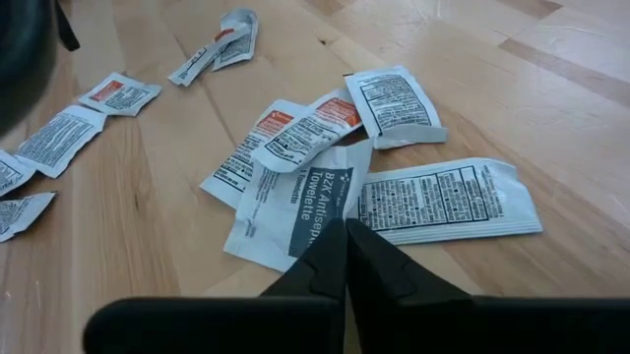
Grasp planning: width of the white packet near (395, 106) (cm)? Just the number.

3.1

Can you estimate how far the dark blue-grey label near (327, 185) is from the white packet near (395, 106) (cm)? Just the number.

4.9

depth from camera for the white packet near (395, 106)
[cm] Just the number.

14.1

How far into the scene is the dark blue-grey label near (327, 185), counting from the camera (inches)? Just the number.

4.9

